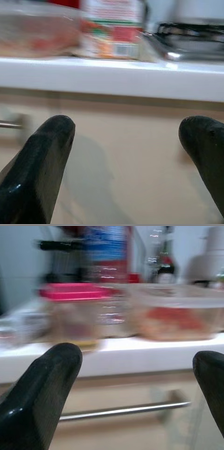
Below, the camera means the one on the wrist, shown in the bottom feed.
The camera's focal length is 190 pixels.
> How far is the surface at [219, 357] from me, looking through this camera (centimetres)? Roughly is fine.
Close to 8 centimetres.
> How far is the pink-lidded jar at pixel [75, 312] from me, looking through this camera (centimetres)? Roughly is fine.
Close to 21 centimetres.
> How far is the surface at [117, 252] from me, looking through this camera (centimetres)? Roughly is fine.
Close to 28 centimetres.
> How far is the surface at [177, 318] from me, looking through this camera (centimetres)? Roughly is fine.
Close to 24 centimetres.
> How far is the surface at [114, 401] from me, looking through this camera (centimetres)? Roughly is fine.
Close to 27 centimetres.
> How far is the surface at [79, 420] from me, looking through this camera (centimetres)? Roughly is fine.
Close to 25 centimetres.
